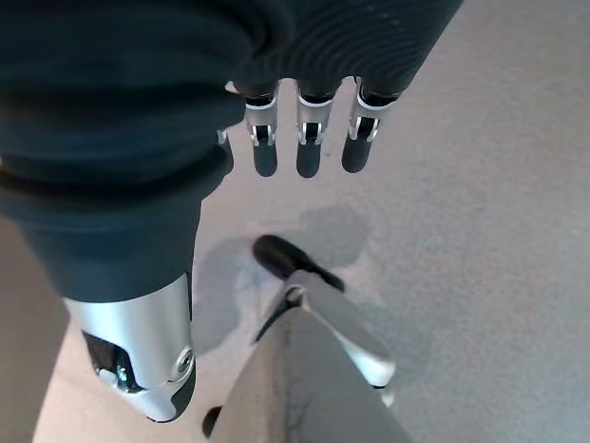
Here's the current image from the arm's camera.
[request] Point 514,236 is how far from the camera? Report lengths in cm.
[reply] 55.6 cm
[request] Estimate how far point 148,138 lies from point 410,397 in the physical scene. Report lengths in cm.
[reply] 63.6 cm
[request] Point 372,69 is less than 20 cm from camera, true?
[reply] yes
[request] From where the camera stands, is point 148,138 or point 452,359 closer?
[reply] point 148,138
[request] Depth estimate for point 217,291, please. Report lengths in cm.
[reply] 61.5 cm
